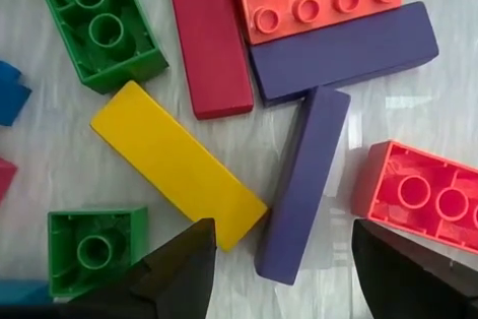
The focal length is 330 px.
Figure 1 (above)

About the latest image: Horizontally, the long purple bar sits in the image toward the right.
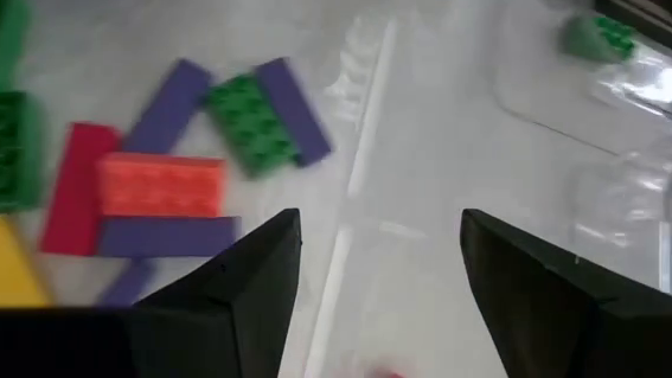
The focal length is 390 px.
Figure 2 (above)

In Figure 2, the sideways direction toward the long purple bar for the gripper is left.
